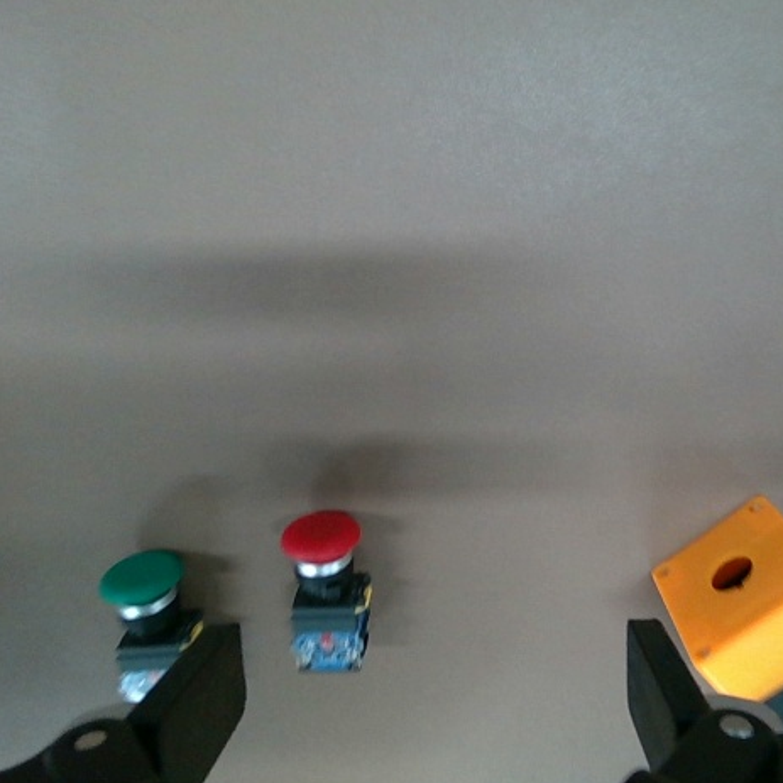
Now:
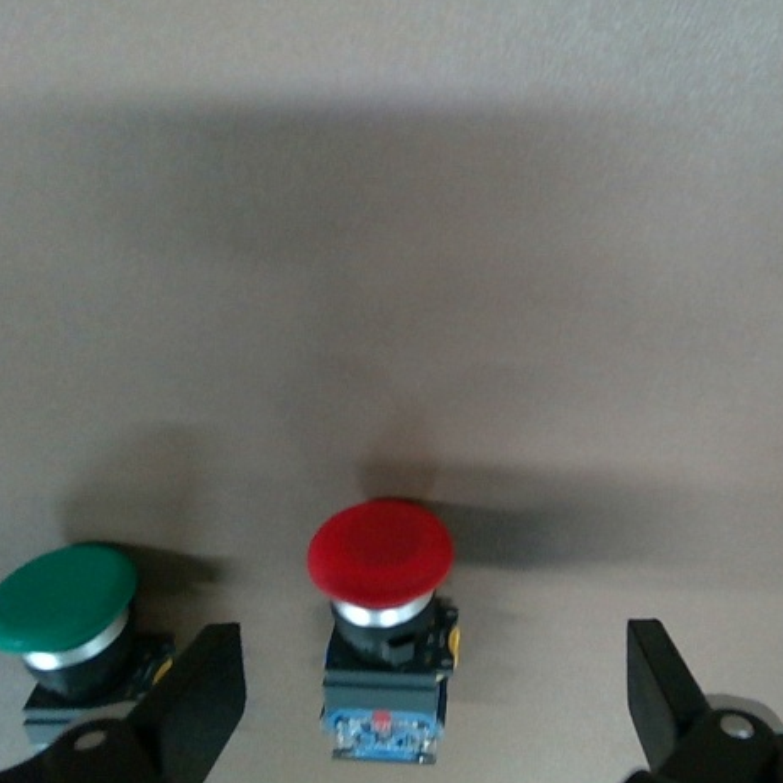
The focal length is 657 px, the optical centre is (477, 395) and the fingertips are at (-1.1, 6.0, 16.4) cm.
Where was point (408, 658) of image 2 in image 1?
[337, 596]
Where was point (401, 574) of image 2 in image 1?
[333, 543]
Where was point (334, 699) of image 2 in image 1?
[298, 628]
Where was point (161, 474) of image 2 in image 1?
[197, 504]
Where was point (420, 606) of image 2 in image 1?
[345, 562]
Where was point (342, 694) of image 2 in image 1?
[302, 624]
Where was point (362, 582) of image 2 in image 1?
[311, 549]
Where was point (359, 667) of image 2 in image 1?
[310, 605]
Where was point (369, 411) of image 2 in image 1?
[315, 461]
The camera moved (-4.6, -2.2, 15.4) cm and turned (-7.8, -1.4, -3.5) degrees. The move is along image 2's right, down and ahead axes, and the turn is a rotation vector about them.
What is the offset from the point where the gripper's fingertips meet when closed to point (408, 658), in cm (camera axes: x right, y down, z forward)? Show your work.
Match in image 1: (337, 596)
Lens distortion: small
Without the rotation = (337, 596) rotated by (7.8, 1.4, 3.5) degrees = (349, 493)
Disparity in y = 493 − 658 = -165 px
Pixels from centre = 493 − 395 = 98 px
Depth = (focal length × move down − pixels from centre × move ahead) / disparity = (657 × (-2.2) − 98 × 15.4) / (-165) = (-1445.4 − 1509.2) / (-165) = -2954.6 / (-165) = 17.9 cm
Right of the camera = (x − centre x) × depth / focal length = (408 − 477) × 17.9 / 657 = -1.9 cm
Down from the camera = (y − centre y) × depth / focal length = (658 − 395) × 17.9 / 657 = 7.2 cm
Offset = (right, down, depth) − fingertips = (-1.9, 7.2, 17.9) − (-1.1, 6.0, 16.4) = (-0.8, 1.2, 1.5) cm
Between the fingers? maybe
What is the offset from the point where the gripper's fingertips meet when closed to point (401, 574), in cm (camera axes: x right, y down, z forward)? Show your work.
Match in image 1: (333, 543)
Lens distortion: small
Without the rotation = (333, 543) rotated by (7.8, 1.4, 3.5) degrees = (347, 443)
Disparity in y = 443 − 574 = -131 px
Pixels from centre = 443 − 395 = 48 px
Depth = (focal length × move down − pixels from centre × move ahead) / disparity = (657 × (-2.2) − 48 × 15.4) / (-131) = (-1445.4 − 739.2) / (-131) = -2184.6 / (-131) = 16.7 cm
Right of the camera = (x − centre x) × depth / focal length = (401 − 477) × 16.7 / 657 = -1.9 cm
Down from the camera = (y − centre y) × depth / focal length = (574 − 395) × 16.7 / 657 = 4.5 cm
Offset = (right, down, depth) − fingertips = (-1.9, 4.5, 16.7) − (-1.1, 6.0, 16.4) = (-0.8, -1.5, 0.3) cm
Between the fingers? maybe
